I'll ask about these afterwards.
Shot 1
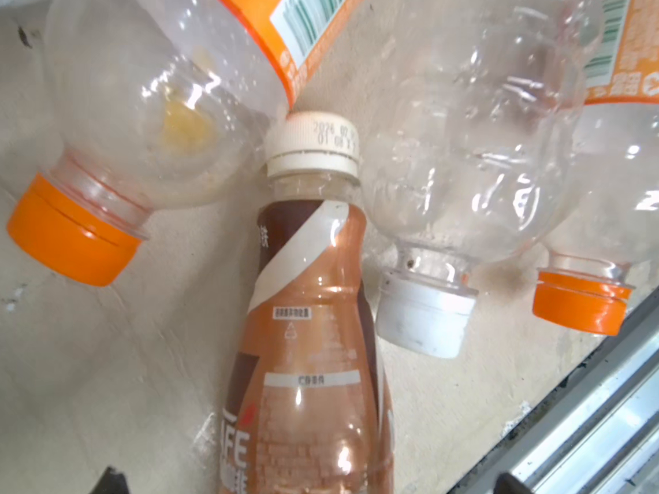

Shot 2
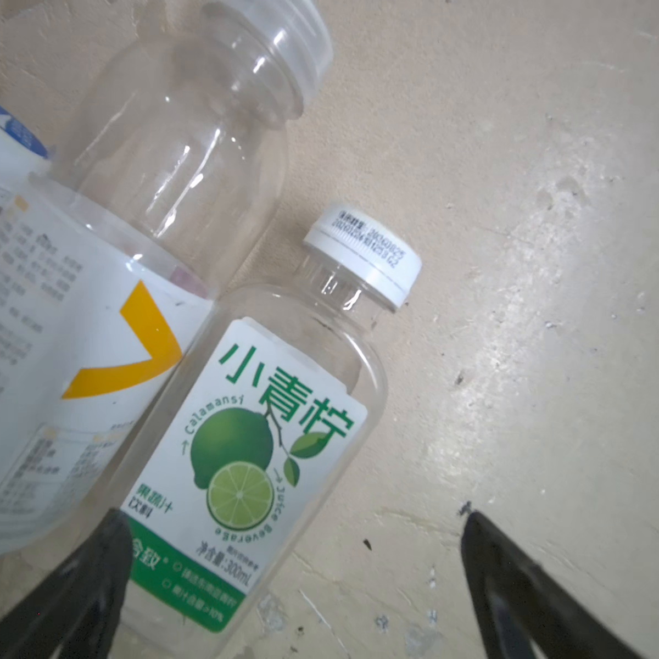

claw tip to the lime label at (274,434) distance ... 3cm
